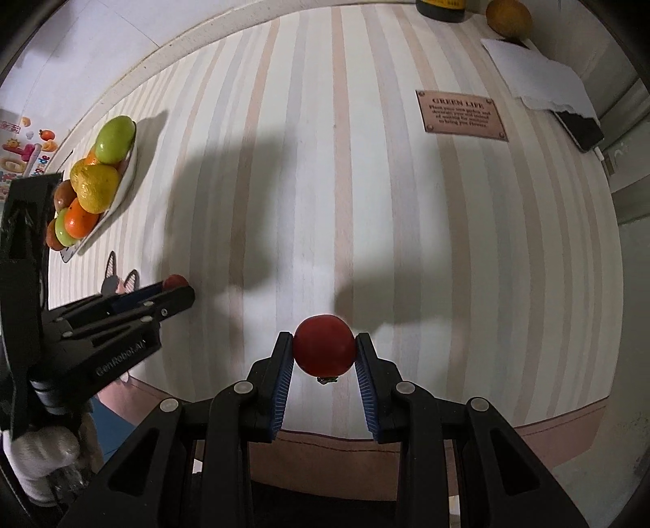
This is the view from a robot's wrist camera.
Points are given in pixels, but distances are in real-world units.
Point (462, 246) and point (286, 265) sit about 4.8 inches from each other.
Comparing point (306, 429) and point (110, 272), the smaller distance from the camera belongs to point (306, 429).
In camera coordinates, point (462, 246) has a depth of 5.9 inches.
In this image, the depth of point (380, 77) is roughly 6.6 inches.
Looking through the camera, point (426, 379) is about 5.9 inches away.
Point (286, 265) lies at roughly 7.0 inches from the camera.
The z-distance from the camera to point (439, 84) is 6.1 inches.
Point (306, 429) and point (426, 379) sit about 3.8 inches from each other.
